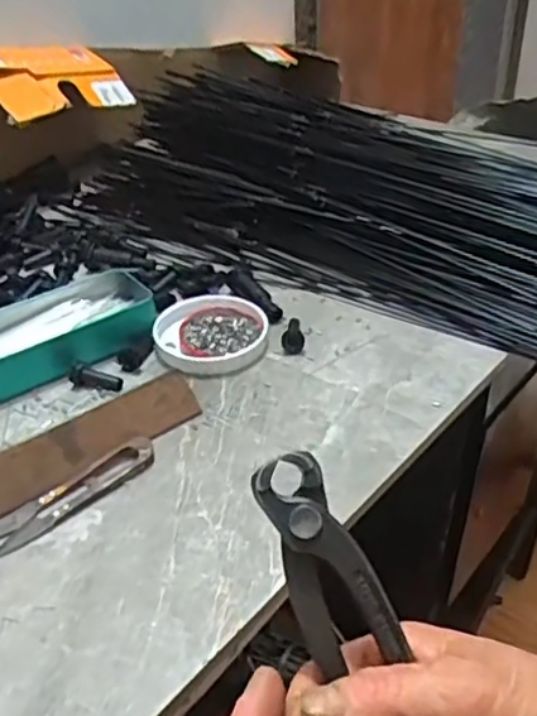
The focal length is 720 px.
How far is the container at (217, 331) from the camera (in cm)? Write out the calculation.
Endpoints: (152, 335), (268, 335)
Actual size ≈ 9.2 cm
Size in the image = 268 - 152 = 116 px
Distance from the camera = focal length * actual size / size in the image = 720 * 9.2 / 116 = 57.1 cm
